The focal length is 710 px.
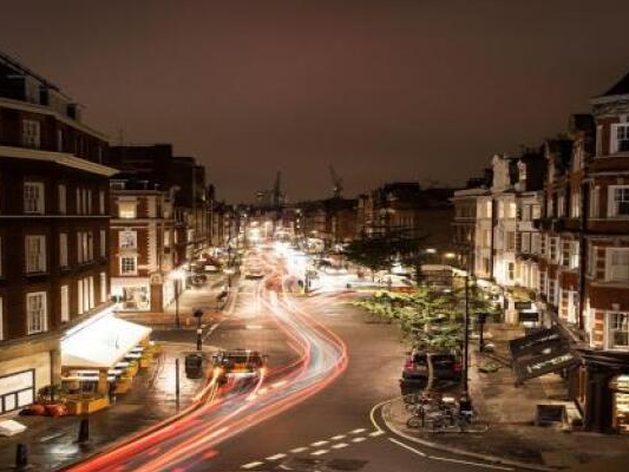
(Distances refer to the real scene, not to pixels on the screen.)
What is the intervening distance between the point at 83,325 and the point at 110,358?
4377mm

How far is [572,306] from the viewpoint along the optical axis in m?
35.4

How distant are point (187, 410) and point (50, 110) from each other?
16.1m

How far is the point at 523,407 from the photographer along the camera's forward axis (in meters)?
34.6

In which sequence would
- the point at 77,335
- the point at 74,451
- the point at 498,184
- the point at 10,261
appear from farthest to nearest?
the point at 498,184 > the point at 77,335 > the point at 10,261 > the point at 74,451

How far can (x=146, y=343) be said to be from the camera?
46.0m

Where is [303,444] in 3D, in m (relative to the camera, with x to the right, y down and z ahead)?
(-0.43, 8.48, 28.75)

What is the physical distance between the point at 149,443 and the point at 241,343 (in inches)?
963

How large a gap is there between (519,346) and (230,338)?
25.7 meters

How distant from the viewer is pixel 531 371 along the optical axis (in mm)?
33585

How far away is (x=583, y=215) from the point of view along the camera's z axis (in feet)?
110

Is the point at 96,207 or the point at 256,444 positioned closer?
the point at 256,444

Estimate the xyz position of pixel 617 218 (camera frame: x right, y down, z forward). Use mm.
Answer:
(13097, -739, 30489)

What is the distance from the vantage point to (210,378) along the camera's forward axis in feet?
136

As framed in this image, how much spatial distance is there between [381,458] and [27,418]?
16.8 metres

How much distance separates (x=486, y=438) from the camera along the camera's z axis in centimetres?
2940

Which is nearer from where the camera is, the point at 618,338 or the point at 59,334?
the point at 618,338

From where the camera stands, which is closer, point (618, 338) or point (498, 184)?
point (618, 338)

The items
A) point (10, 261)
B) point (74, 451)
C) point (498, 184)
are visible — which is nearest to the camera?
point (74, 451)

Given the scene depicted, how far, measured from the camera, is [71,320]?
3845cm

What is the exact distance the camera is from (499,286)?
207 ft

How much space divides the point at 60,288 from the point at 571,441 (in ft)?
84.8

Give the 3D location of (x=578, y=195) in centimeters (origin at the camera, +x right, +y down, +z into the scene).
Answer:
(1344, -207, 3589)
